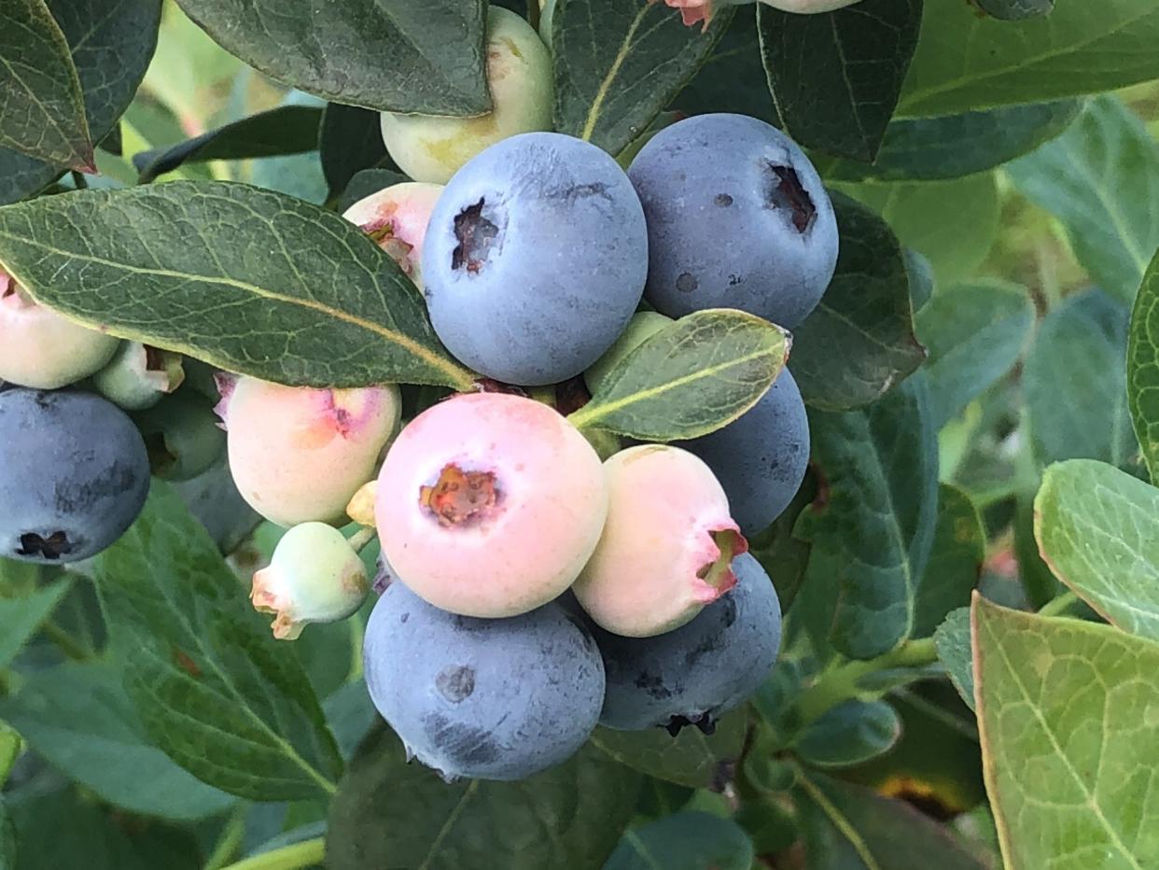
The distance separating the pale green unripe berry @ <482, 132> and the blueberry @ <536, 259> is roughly 0.02 meters.
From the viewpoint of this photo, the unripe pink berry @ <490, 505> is 0.11 meters away.
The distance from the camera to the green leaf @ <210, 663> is 0.19 meters.
